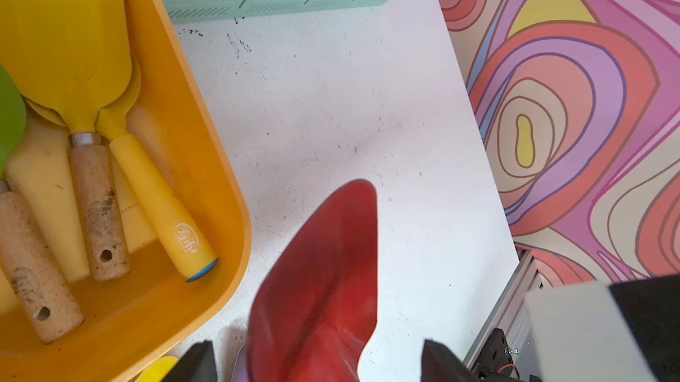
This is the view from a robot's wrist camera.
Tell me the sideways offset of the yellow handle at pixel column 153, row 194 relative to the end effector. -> left 10.6 cm
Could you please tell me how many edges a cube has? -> A cube has twelve edges.
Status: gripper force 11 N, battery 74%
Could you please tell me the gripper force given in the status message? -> 11 N
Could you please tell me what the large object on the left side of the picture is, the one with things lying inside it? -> An orange-yellow plastic tray
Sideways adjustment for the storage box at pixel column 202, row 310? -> left 6.8 cm
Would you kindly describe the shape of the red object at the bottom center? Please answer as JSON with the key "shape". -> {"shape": "curved, tapering to a rounded tip"}
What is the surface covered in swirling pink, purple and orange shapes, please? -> A colorful patterned cloth or covering
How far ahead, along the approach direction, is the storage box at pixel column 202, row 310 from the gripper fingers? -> 7.8 cm
